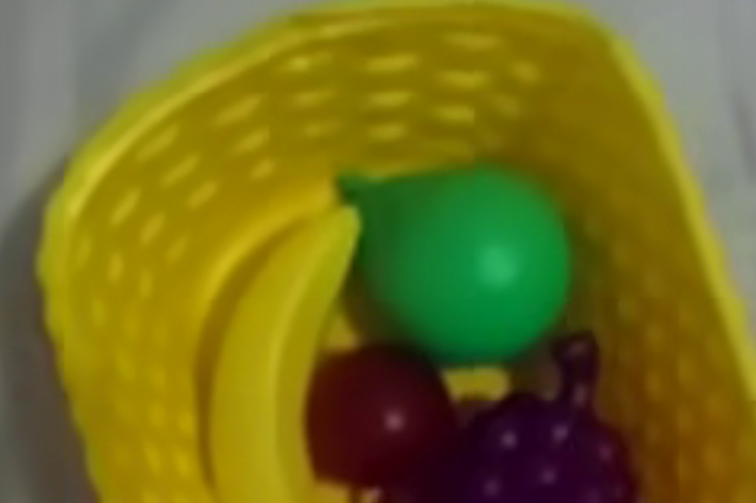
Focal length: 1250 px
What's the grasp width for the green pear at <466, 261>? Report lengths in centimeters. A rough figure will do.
7cm
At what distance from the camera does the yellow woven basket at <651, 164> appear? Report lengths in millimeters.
353mm
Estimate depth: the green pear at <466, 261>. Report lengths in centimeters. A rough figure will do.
40cm
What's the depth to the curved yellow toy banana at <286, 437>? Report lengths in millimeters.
414mm
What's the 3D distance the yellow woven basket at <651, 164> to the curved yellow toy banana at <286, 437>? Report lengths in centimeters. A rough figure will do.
15cm
